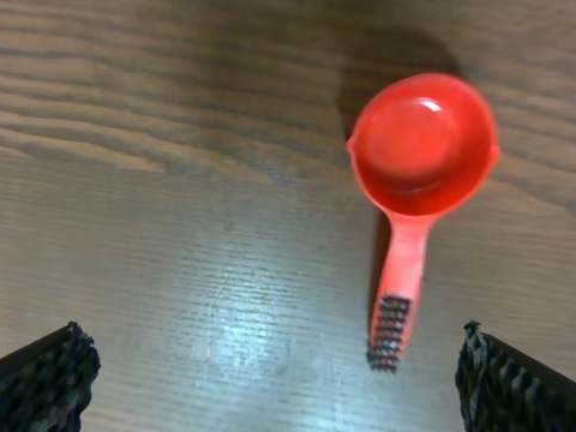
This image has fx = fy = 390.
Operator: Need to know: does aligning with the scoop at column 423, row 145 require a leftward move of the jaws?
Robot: No
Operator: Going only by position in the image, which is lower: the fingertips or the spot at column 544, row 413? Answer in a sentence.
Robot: The spot at column 544, row 413 is lower in the image.
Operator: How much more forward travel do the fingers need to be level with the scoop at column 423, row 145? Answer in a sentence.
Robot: Looking down the gripper's axis, the fingertips are behind the scoop at column 423, row 145 by 12.4 cm.
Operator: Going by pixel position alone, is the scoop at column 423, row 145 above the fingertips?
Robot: Yes.
